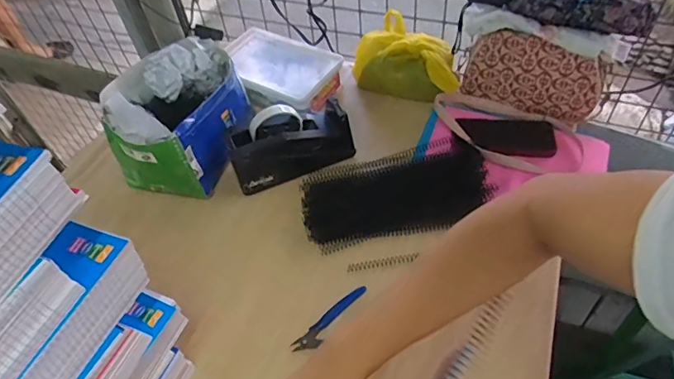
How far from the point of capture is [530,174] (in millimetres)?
782

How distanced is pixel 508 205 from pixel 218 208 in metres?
0.567

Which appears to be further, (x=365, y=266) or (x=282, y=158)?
(x=282, y=158)

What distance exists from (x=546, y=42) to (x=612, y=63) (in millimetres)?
152

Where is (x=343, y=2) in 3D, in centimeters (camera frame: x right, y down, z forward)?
(1.3, -37.8, 97.2)

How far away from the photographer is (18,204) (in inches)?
14.49

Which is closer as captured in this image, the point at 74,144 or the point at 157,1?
the point at 157,1

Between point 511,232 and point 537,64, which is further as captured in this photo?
point 537,64

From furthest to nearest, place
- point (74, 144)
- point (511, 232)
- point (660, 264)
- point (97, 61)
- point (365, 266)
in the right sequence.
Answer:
point (74, 144), point (97, 61), point (365, 266), point (511, 232), point (660, 264)

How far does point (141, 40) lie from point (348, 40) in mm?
518

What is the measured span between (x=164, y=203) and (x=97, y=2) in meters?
0.640

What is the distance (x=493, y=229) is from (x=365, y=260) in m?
0.332

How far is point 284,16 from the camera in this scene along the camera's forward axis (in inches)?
40.87

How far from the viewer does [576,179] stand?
35.6 centimetres

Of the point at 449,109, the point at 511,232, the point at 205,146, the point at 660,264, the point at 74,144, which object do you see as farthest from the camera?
the point at 74,144

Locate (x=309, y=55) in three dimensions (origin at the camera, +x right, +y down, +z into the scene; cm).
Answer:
(-5.6, -27.4, 98.6)

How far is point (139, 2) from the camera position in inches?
43.18

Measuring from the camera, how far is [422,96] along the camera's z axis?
0.889m

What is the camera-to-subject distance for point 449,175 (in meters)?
0.760

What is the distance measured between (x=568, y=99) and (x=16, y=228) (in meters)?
0.823

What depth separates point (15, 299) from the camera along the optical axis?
1.239ft

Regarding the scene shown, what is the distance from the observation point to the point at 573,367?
132.2cm

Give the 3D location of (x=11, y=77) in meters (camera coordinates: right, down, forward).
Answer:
(-1.159, -0.399, 1.722)
